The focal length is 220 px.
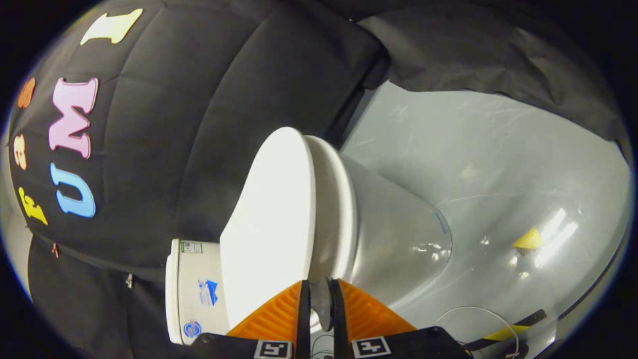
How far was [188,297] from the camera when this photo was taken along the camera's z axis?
37.4 cm

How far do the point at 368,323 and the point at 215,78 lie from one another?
70.0cm

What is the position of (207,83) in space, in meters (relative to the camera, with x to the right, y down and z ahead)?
(-0.325, -0.335, 0.530)

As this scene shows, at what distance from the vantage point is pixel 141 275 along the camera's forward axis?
863 millimetres

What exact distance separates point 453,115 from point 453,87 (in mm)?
111

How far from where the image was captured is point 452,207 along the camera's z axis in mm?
489

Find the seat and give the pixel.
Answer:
(336, 213)

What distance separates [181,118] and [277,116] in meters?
0.320

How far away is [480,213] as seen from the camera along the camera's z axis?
16.56 inches

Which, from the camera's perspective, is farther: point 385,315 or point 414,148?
point 414,148

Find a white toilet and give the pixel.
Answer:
(379,226)

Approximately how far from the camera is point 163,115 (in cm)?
53.3

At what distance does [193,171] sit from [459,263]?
89.4 cm

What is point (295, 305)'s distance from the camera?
0.329ft

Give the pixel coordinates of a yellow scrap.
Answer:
(528, 239)

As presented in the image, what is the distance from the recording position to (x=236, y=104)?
610mm

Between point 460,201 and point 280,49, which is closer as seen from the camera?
point 460,201

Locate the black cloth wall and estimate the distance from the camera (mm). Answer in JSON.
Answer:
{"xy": [199, 113], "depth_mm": 579}

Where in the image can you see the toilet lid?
(272,226)

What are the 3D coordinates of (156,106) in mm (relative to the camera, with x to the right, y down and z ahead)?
(-498, -273, 502)

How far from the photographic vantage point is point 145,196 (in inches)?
26.54

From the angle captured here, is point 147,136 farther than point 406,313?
Yes

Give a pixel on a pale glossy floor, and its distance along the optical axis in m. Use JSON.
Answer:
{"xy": [486, 166], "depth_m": 0.429}
